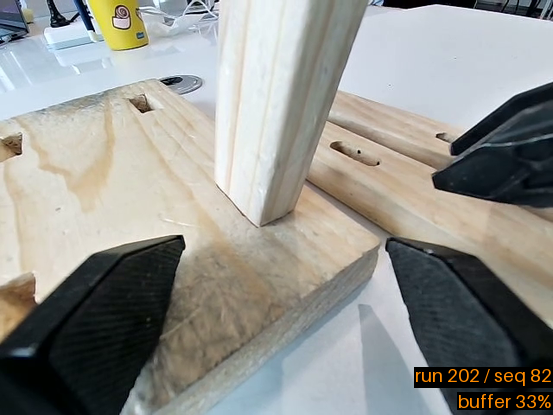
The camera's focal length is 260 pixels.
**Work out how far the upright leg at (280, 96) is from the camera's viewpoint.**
0.074 m

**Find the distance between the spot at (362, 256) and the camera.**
0.099 m

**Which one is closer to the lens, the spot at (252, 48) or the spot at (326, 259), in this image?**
The spot at (252, 48)

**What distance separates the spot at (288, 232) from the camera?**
0.106 m

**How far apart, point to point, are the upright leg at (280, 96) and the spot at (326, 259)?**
0.057 m

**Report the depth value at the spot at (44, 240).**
0.101 m

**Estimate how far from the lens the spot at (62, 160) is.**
0.148 m

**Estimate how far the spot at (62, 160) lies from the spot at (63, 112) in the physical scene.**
0.071 m

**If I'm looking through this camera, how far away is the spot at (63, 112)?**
0.190 m

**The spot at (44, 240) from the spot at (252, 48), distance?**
0.104 m

